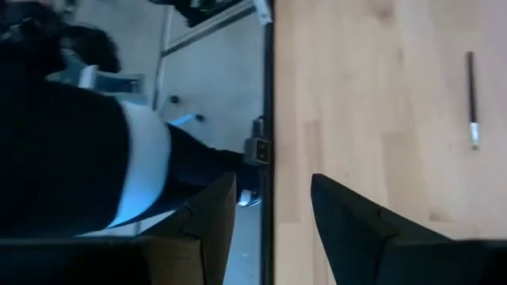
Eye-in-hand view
1. For alignment with the silver ferrule, would you move the gripper left or right?
A) right
B) left
A) right
2. Please estimate how far the silver ferrule lies ahead of the gripper tips along its pointing axis.
A) 32cm
B) 23cm
B) 23cm
